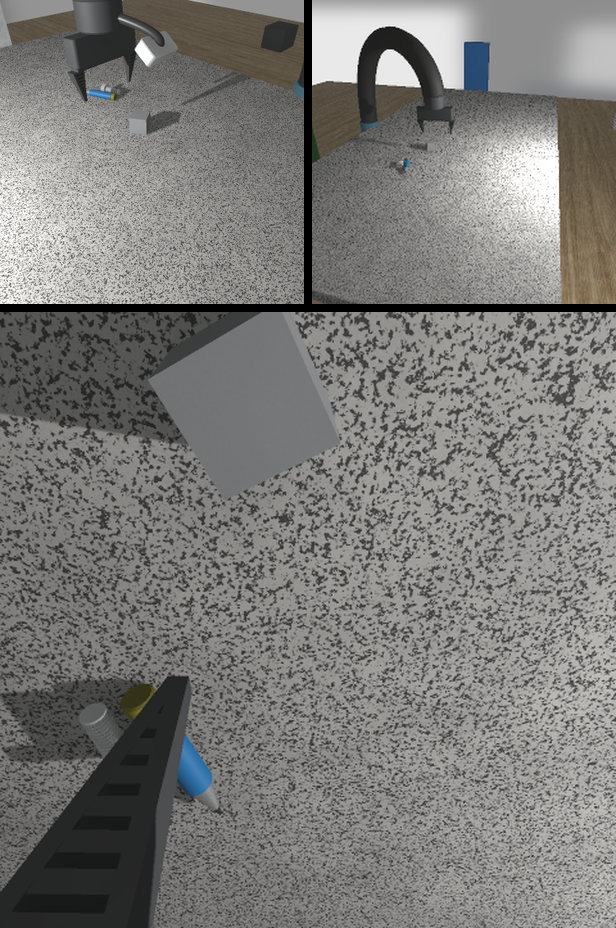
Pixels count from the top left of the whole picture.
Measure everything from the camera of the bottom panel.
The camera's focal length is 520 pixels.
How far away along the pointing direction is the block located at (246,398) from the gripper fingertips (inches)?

2 in.

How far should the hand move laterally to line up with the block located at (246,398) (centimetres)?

4 cm left.

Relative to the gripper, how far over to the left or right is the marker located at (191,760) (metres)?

0.07 m left.

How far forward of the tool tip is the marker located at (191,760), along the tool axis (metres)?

0.06 m.

